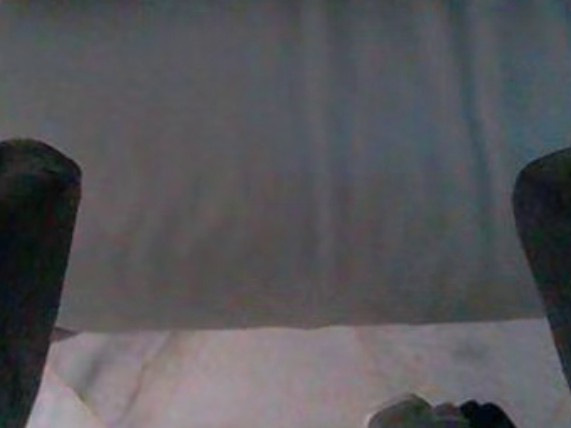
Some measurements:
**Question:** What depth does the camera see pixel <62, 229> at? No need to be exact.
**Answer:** 10 centimeters.

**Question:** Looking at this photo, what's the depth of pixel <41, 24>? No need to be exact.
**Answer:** 29 centimeters.

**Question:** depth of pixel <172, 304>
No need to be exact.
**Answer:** 29 centimeters.

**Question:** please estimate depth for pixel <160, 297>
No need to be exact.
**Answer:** 29 centimeters.

